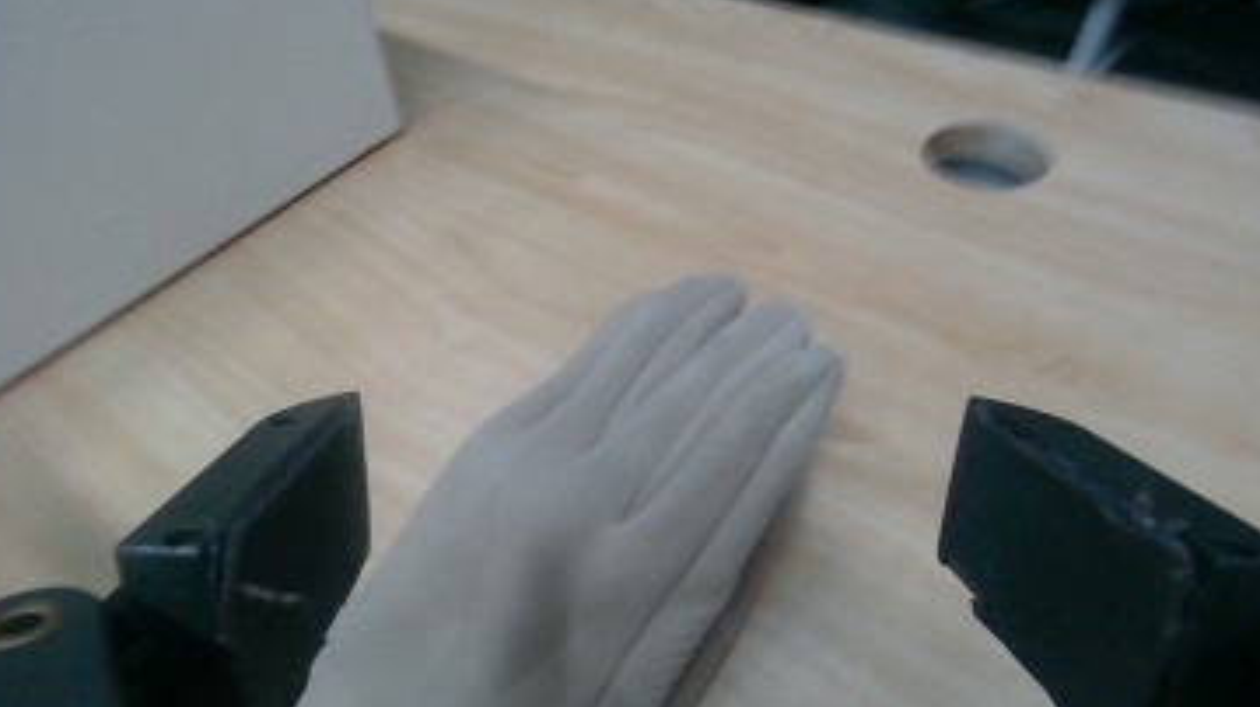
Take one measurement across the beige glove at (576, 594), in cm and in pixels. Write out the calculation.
Physical span ≈ 7.9 cm
Endpoints: (422, 503), (684, 659)
Apparent span = √((684 - 422)² + (659 - 503)²) = 305 px
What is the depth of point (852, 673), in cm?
19.1
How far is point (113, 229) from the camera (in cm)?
28.5
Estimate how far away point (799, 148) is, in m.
0.34
